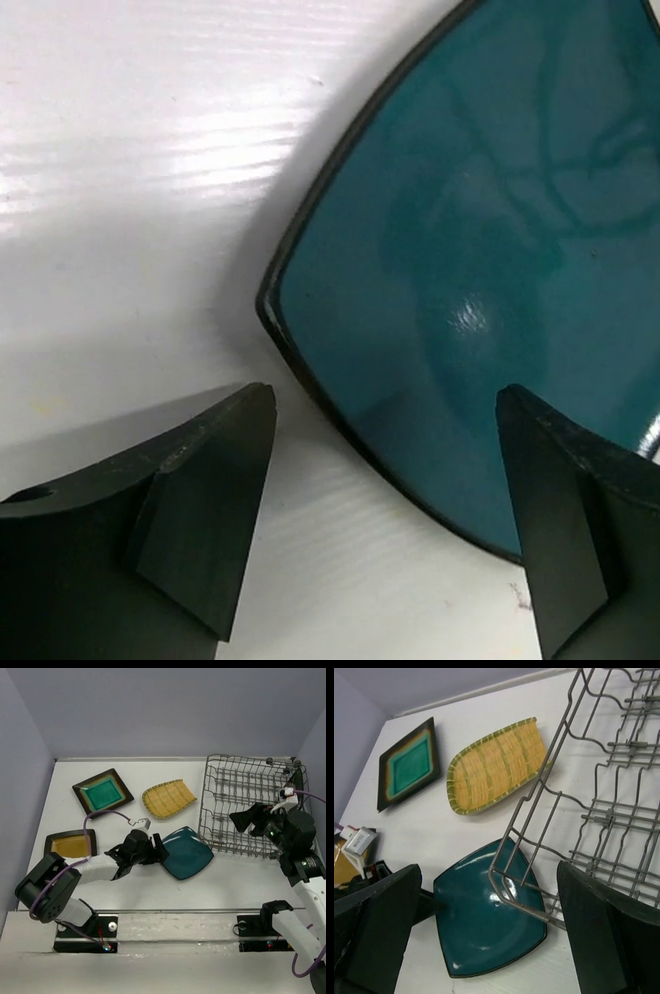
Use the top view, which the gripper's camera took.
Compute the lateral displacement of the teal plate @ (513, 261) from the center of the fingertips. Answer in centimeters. Centering the tool tip on the teal plate @ (513, 261) calls for a sideways translation of 3.9 centimeters right.
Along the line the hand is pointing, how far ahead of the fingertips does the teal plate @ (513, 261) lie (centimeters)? Moving straight along its axis, the tool tip reaches the level of the teal plate @ (513, 261) after 4.3 centimeters.
